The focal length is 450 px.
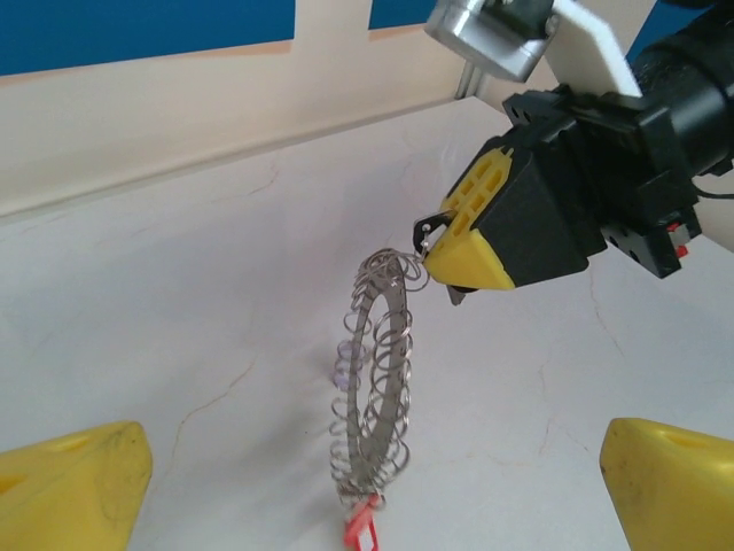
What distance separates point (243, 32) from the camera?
1.742 ft

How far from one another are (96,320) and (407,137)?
0.500m

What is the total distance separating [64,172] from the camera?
50.4 cm

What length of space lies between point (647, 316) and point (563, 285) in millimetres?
98

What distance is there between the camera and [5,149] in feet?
1.481

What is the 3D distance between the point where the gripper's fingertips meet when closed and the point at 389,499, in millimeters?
271

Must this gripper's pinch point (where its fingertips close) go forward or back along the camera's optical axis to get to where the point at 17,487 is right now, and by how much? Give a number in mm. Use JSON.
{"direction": "back", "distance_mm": 25}

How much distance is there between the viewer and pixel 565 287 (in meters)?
0.522

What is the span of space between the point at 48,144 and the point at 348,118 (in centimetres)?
41.9

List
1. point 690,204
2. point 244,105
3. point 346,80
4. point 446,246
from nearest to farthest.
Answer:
point 690,204 → point 446,246 → point 244,105 → point 346,80

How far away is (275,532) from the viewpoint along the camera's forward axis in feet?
1.001

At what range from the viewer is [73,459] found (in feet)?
0.245

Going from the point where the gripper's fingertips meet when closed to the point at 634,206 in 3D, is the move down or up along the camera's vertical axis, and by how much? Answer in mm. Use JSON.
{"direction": "up", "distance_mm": 60}

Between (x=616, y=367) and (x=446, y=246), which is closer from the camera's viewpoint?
(x=446, y=246)

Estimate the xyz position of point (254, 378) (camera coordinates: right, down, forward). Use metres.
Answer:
(-0.096, 0.087, 0.381)

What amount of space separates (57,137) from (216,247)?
0.206m

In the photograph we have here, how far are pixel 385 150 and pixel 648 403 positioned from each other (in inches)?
17.94

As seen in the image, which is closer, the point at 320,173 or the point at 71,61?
the point at 71,61

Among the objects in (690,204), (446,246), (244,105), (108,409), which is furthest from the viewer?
(244,105)

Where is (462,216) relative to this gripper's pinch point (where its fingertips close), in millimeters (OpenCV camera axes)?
(41, -61, 111)

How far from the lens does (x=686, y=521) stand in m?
0.071

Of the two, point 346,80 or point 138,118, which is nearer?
point 138,118

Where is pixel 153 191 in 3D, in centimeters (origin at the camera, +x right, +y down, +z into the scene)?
(-25.0, -9.7, 52.3)

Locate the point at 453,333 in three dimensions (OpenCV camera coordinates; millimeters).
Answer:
(85, 58, 448)

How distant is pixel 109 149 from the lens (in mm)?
518

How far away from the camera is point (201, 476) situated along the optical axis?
32.1cm

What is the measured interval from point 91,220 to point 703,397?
65.2 centimetres
